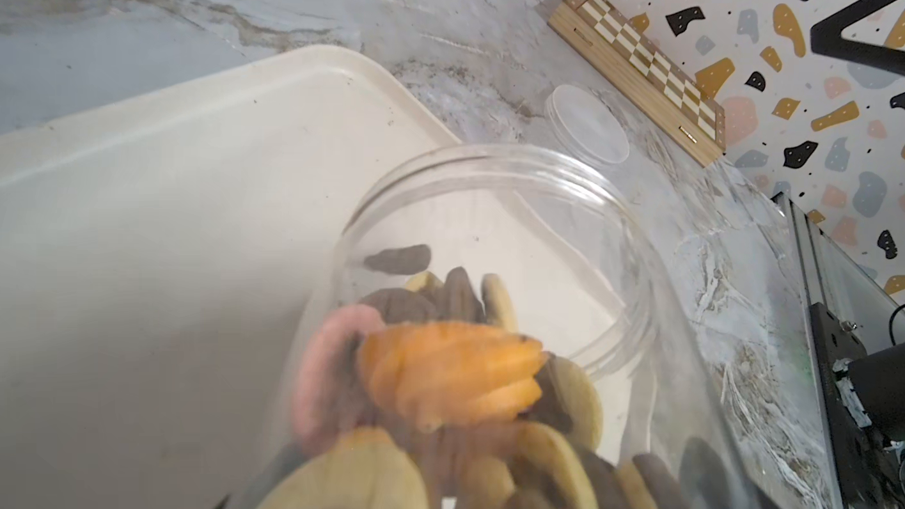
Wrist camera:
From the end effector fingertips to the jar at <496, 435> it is five centimetres.
